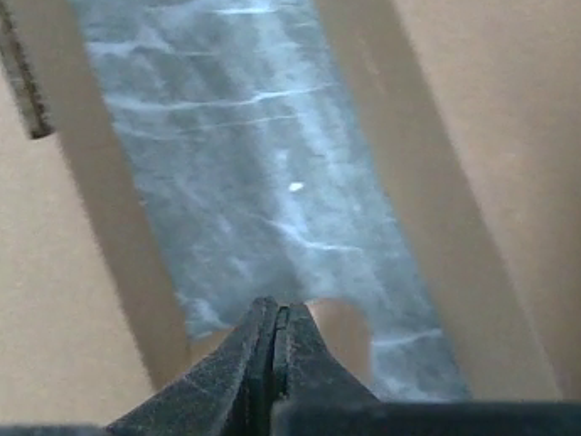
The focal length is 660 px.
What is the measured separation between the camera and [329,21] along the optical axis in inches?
6.83

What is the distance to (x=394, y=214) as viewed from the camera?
194 millimetres

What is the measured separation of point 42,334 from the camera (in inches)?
4.97

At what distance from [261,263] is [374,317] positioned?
3.8cm

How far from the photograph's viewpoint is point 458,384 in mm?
204

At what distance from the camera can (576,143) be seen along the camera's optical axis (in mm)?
132

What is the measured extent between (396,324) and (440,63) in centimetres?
9.5

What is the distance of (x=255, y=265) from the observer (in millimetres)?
192

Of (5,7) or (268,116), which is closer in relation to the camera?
(5,7)

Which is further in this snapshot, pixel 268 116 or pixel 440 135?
pixel 268 116

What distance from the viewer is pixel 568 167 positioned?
0.133 meters

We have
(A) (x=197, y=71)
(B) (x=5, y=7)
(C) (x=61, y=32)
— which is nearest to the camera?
(B) (x=5, y=7)

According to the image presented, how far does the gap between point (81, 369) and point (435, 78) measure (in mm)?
88

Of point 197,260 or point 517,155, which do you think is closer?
point 517,155

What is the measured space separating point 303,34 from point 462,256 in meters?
0.076

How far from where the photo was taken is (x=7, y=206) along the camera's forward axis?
0.401 feet

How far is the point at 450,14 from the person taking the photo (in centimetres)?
12.6

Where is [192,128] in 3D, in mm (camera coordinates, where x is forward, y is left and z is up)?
(185, 27, 25)

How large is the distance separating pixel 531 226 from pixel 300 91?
0.260 feet

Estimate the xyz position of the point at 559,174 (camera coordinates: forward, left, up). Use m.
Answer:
(0.133, -0.055, 0.009)

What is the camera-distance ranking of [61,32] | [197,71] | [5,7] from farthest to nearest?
[197,71]
[61,32]
[5,7]

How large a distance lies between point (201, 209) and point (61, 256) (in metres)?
0.067

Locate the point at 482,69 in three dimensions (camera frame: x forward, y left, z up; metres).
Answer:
(0.128, -0.037, 0.029)
